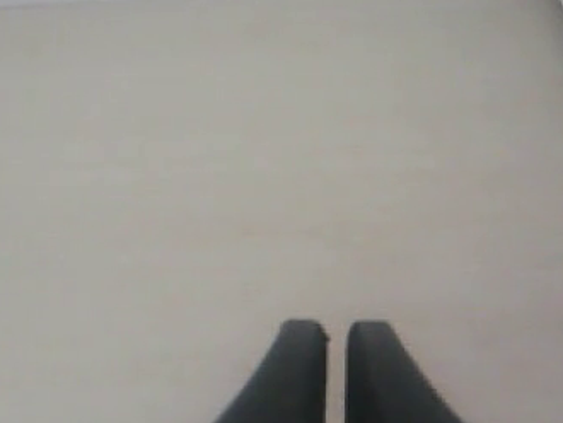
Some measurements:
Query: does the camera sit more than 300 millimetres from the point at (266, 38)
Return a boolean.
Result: true
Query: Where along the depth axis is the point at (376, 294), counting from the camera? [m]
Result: 0.362 metres
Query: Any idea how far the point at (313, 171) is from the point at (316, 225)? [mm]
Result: 45 millimetres
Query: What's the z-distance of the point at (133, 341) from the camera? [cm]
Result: 35.9 centimetres
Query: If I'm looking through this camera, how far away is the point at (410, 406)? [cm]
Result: 9.0 centimetres
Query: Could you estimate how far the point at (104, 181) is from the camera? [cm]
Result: 45.0 centimetres
